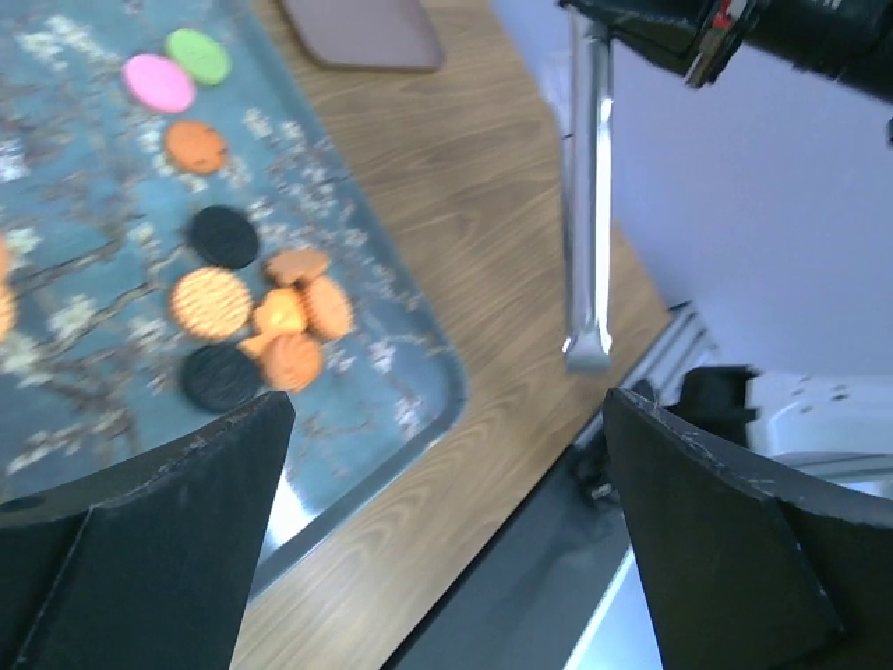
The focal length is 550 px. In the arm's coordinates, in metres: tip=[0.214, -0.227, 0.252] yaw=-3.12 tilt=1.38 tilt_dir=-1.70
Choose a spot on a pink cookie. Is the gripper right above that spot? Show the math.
Pink cookie: pixel (156, 80)
Spot straight below the gripper: (204, 508)
Gap right in the image ≈ -0.090 m
Gap up in the image ≈ 0.285 m
Image right, in the arm's axes = (cos(yaw), sin(yaw)) = (cos(-3.12), sin(-3.12)) = (-1.000, -0.022)
Image up, in the arm's axes = (-sin(yaw), cos(yaw)) = (0.022, -1.000)
Move = gap right × image right + gap up × image up = -0.090 × (-1.000, -0.022) + 0.285 × (0.022, -1.000) = (0.096, -0.283) m
Target = tip + move = (0.214, -0.227) + (0.096, -0.283) = (0.310, -0.510) m
Distance to move = √(0.096² + (-0.283)²) = 0.299 m
Lined up (within 0.02 m)? 0.299 ≥ 0.02, so no
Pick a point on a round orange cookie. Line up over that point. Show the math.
Round orange cookie: pixel (209, 300)
Spot straight below the gripper: (204, 508)
Gap right in the image ≈ -0.024 m
Gap up in the image ≈ 0.126 m
Image right, in the arm's axes = (cos(yaw), sin(yaw)) = (cos(-3.12), sin(-3.12)) = (-1.000, -0.022)
Image up, in the arm's axes = (-sin(yaw), cos(yaw)) = (0.022, -1.000)
Move = gap right × image right + gap up × image up = -0.024 × (-1.000, -0.022) + 0.126 × (0.022, -1.000) = (0.027, -0.125) m
Target = tip + move = (0.214, -0.227) + (0.027, -0.125) = (0.241, -0.352) m
Distance to move = √(0.027² + (-0.125)²) = 0.128 m
Lined up before the move (within 0.02 m)? 0.128 ≥ 0.02, so no
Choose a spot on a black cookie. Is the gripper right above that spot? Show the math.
Black cookie: pixel (221, 377)
Spot straight below the gripper: (204, 508)
Gap right in the image ≈ -0.008 m, after correcting for the viewing angle (in raw pixels, the point is right of the landing spot)
Gap up in the image ≈ 0.076 m
Image right, in the arm's axes = (cos(yaw), sin(yaw)) = (cos(-3.12), sin(-3.12)) = (-1.000, -0.022)
Image up, in the arm's axes = (-sin(yaw), cos(yaw)) = (0.022, -1.000)
Move = gap right × image right + gap up × image up = -0.008 × (-1.000, -0.022) + 0.076 × (0.022, -1.000) = (0.010, -0.076) m
Target = tip + move = (0.214, -0.227) + (0.010, -0.076) = (0.224, -0.303) m
Distance to move = √(0.010² + (-0.076)²) = 0.077 m
Lined up (within 0.02 m)? 0.077 ≥ 0.02, so no
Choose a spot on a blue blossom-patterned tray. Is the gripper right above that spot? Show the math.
Blue blossom-patterned tray: pixel (98, 208)
Spot straight below the gripper: (204, 508)
Gap right in the image ≈ -0.097 m
Gap up in the image ≈ 0.171 m
Image right, in the arm's axes = (cos(yaw), sin(yaw)) = (cos(-3.12), sin(-3.12)) = (-1.000, -0.022)
Image up, in the arm's axes = (-sin(yaw), cos(yaw)) = (0.022, -1.000)
Move = gap right × image right + gap up × image up = -0.097 × (-1.000, -0.022) + 0.171 × (0.022, -1.000) = (0.101, -0.169) m
Target = tip + move = (0.214, -0.227) + (0.101, -0.169) = (0.315, -0.396) m
Distance to move = √(0.101² + (-0.169)²) = 0.197 m
Lined up (within 0.02 m)? 0.197 ≥ 0.02, so no
